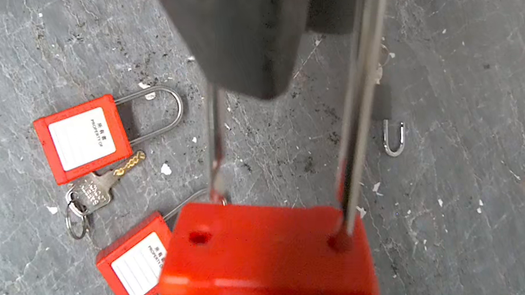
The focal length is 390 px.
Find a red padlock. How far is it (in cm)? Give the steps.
Position in the image: (82, 134)
Edges: (45, 154), (182, 99)
Span in the image = √((182 − 45)² + (154 − 99)²) = 148 px
True span ≈ 9.0 cm
Distance from the camera = focal length × true span / span in the image = 390 × 9.0 / 148 = 23.7 cm
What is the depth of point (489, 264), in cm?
38.8
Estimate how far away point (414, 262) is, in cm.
35.1
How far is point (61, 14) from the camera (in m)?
0.25
